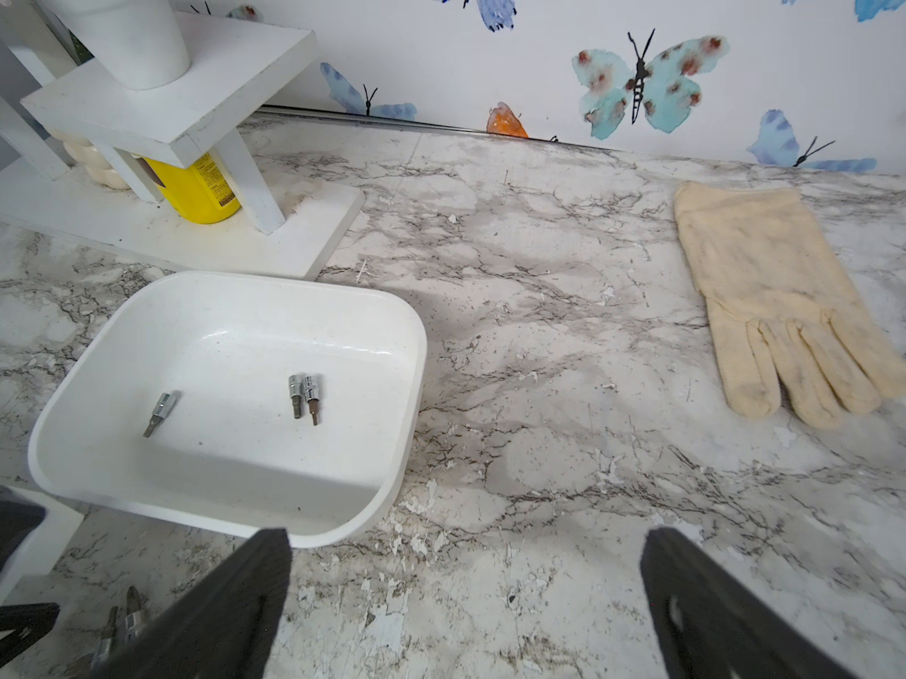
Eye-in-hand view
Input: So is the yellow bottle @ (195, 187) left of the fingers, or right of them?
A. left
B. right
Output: A.
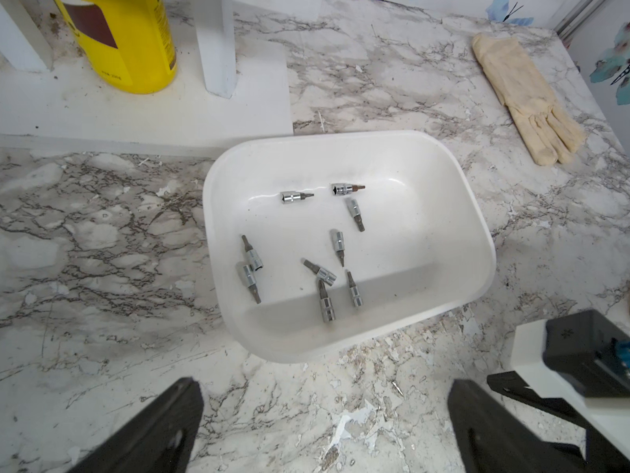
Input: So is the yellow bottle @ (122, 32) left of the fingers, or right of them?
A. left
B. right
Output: A.
